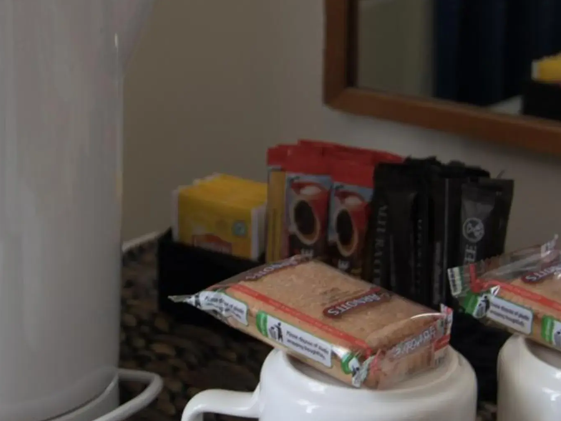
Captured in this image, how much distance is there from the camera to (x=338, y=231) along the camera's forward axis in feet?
2.82

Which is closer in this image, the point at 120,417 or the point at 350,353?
the point at 350,353

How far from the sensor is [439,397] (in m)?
0.60

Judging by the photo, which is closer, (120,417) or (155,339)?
(120,417)

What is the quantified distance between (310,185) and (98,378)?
21 cm

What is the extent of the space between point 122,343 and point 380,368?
0.33m

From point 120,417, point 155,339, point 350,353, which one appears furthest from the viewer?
point 155,339

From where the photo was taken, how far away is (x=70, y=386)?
28.5 inches

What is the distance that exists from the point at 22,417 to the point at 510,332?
0.27 m

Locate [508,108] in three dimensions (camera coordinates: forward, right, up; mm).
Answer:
(949, 164, 74)

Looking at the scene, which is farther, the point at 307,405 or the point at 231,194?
the point at 231,194

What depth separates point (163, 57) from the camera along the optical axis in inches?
46.3

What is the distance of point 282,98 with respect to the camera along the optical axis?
112cm

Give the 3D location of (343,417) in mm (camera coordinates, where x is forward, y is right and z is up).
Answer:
(582, 28, -93)

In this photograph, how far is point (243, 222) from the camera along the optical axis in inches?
35.5

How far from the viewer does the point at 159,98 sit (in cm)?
119

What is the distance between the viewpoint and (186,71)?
1169mm

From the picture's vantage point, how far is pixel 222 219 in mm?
908

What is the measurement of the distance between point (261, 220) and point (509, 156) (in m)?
0.20

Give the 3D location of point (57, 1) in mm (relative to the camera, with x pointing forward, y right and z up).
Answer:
(649, -113, 106)

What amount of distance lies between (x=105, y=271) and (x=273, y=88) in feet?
1.39

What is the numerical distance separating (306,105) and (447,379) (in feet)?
1.72

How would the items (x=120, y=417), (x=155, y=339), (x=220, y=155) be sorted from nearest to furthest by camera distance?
1. (x=120, y=417)
2. (x=155, y=339)
3. (x=220, y=155)
